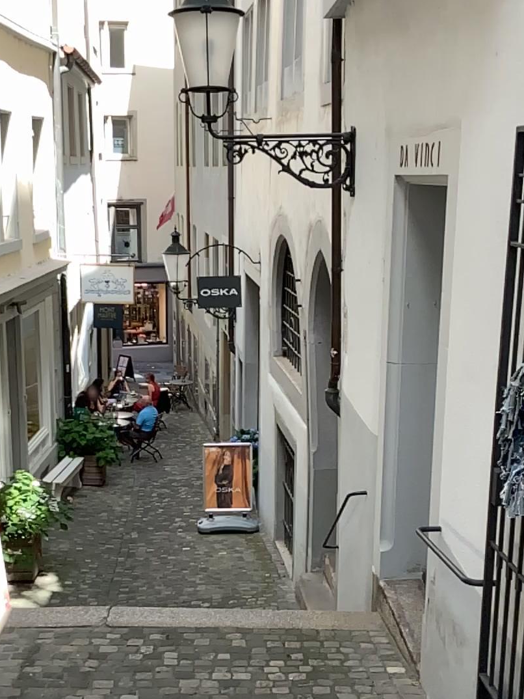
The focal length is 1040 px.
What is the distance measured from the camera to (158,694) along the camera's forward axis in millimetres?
4790

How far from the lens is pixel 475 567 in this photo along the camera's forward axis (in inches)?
153

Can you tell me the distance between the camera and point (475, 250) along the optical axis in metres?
3.94

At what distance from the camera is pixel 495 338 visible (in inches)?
148

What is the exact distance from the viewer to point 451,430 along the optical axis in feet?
13.4
